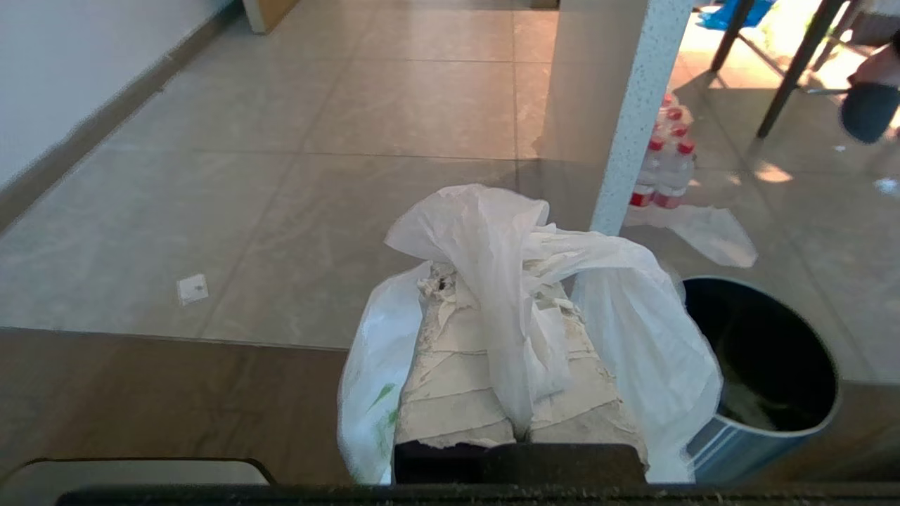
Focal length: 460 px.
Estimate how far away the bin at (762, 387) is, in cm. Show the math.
Physical size ~ 20.5 cm
Endpoints: (761, 291), (764, 466)
Apparent size = sqrt((764 - 761)**2 + (466 - 291)**2) = 175 px
Depth = focal length * physical size / apparent size = 460 * 20.5 / 175 = 53.9 cm
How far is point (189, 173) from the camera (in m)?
1.25
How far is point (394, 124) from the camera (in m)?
1.41
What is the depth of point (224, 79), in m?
1.64
